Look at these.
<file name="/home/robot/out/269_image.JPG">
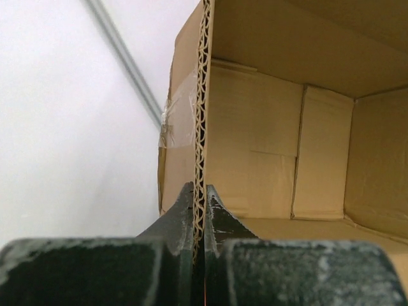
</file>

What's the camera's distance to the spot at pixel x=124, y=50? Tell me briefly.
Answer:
The depth of the spot at pixel x=124, y=50 is 713mm.
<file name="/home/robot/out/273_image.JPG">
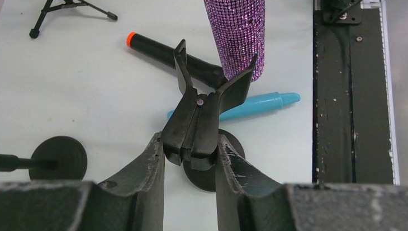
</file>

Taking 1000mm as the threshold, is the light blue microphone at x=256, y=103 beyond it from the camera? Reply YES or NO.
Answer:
NO
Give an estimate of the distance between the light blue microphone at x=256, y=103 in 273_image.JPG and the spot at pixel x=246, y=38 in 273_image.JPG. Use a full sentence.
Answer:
The spot at pixel x=246, y=38 in 273_image.JPG lies at a distance from the light blue microphone at x=256, y=103 in 273_image.JPG of about 267mm.
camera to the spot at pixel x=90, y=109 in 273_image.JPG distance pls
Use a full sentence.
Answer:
Seen from the camera, the spot at pixel x=90, y=109 in 273_image.JPG lies at a depth of 473mm.
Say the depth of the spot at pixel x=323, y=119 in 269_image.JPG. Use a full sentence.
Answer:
The distance between the camera and the spot at pixel x=323, y=119 in 269_image.JPG comes out to 357mm.
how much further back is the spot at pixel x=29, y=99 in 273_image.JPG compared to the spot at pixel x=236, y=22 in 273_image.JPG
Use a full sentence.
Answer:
With the spot at pixel x=236, y=22 in 273_image.JPG set to zero depth, the spot at pixel x=29, y=99 in 273_image.JPG sits at 337mm.
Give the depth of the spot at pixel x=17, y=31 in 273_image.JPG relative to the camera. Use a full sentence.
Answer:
The range from the camera to the spot at pixel x=17, y=31 in 273_image.JPG is 528mm.
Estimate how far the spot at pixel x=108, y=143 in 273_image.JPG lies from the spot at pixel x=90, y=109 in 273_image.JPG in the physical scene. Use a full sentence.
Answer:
The spot at pixel x=108, y=143 in 273_image.JPG lies at a distance from the spot at pixel x=90, y=109 in 273_image.JPG of about 82mm.
